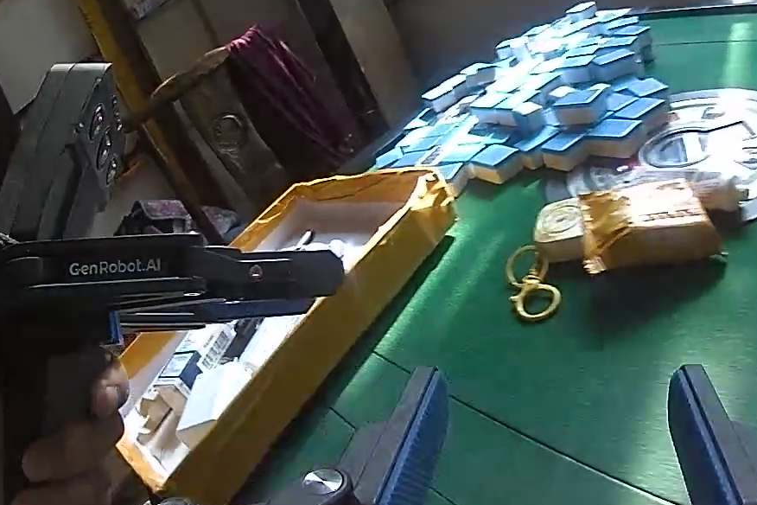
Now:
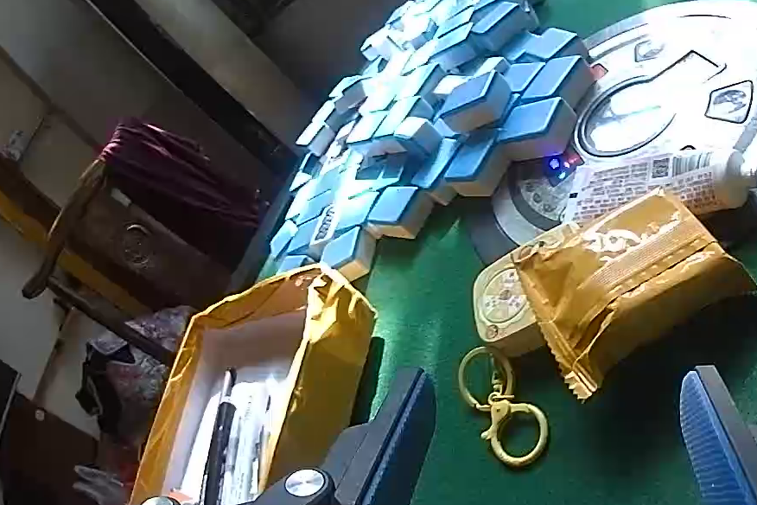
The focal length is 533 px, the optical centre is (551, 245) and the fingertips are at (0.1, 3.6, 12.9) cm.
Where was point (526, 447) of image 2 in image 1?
[540, 310]
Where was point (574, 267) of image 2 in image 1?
[614, 203]
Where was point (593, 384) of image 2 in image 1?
[602, 266]
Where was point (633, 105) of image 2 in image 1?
[688, 143]
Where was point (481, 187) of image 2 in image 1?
[564, 162]
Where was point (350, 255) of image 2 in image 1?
[449, 178]
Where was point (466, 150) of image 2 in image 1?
[562, 135]
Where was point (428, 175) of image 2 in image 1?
[528, 144]
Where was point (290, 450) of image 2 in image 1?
[356, 287]
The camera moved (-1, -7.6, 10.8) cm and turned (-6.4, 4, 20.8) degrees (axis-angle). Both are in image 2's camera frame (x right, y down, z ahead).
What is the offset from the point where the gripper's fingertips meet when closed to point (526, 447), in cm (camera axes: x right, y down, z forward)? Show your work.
In image 1: (540, 310)
Lens distortion: small
Corrected for the turn = (540, 310) rotated by (6.4, -4, -20.8) degrees = (517, 258)
Shift in y = 258 - 447 = -189 px
Pixels from centre = 258 - 245 = 13 px
Depth = (focal length * move down - pixels from centre * move ahead) / shift = (533 * (-7.6) - 13 * 10.8) / (-189) = (-4050.8 - 140.4) / (-189) = -4191.2 / (-189) = 22.2 cm
Right of the camera: about -1.1 cm
Down from the camera: about 8.9 cm
Offset = (right, down, depth) - fingertips = (-1.1, 8.9, 22.2) - (0.1, 3.6, 12.9) = (-1.2, 5.3, 9.3) cm
Between the fingers? no
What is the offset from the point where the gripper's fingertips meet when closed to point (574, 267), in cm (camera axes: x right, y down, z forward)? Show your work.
In image 1: (614, 203)
Lens distortion: small
Corrected for the turn = (614, 203) rotated by (6.4, -4, -20.8) degrees = (548, 131)
Shift in y = 131 - 267 = -136 px
Pixels from centre = 131 - 245 = -114 px
Depth = (focal length * move down - pixels from centre * move ahead) / shift = (533 * (-7.6) - (-114) * 10.8) / (-136) = (-4050.8 - (-1231.2)) / (-136) = -2819.6 / (-136) = 20.7 cm
Right of the camera = (x - centre x) * depth / focal length = (574 - 551) * 20.7 / 533 = 0.9 cm
Down from the camera = (y - centre y) * depth / focal length = (267 - 245) * 20.7 / 533 = 0.9 cm
Offset = (right, down, depth) - fingertips = (0.9, 0.9, 20.7) - (0.1, 3.6, 12.9) = (0.8, -2.7, 7.8) cm
Between the fingers? no
